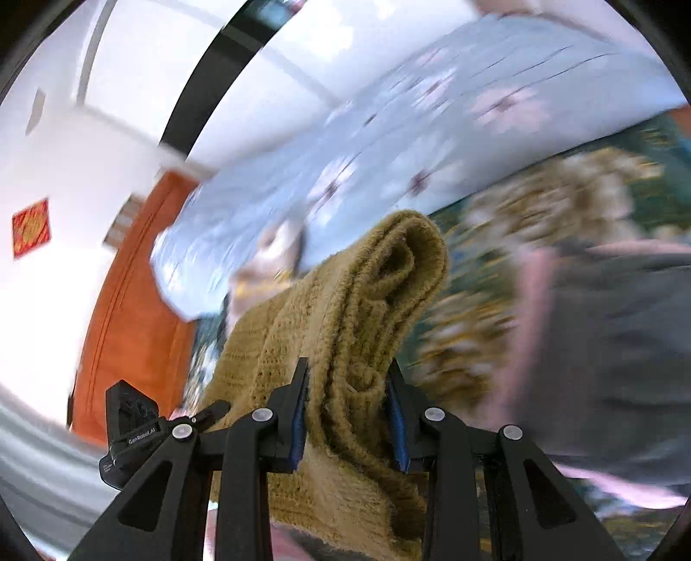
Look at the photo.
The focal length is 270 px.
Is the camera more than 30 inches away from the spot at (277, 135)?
Yes
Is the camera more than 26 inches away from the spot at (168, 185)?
Yes
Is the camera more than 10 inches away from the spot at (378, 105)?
Yes
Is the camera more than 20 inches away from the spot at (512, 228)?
No
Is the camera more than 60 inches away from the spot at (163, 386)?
No
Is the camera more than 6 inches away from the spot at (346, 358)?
No
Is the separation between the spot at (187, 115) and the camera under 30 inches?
No
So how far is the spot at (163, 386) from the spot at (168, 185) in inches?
Approximately 47.4 inches.
